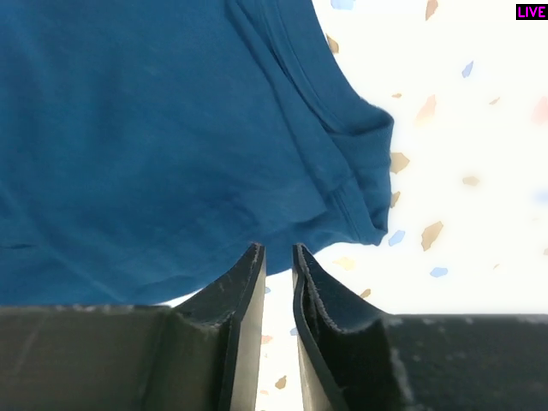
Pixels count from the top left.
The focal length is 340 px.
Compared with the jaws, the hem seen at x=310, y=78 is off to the right.
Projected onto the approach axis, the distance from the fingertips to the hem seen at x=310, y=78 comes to 3.5in.
